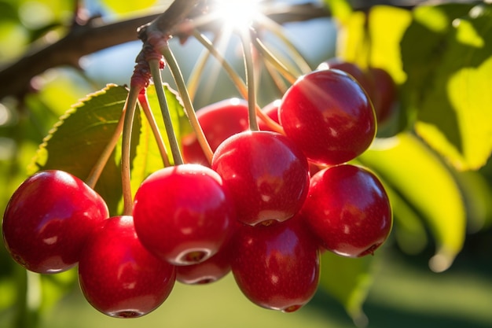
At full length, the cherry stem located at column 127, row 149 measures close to 2.7 centimeters.
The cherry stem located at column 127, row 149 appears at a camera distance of 19.7 centimeters.
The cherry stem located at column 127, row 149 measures 0.2 centimeters across.
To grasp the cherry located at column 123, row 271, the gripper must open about 2.0 centimeters.
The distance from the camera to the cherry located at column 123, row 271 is 18.5 centimeters.
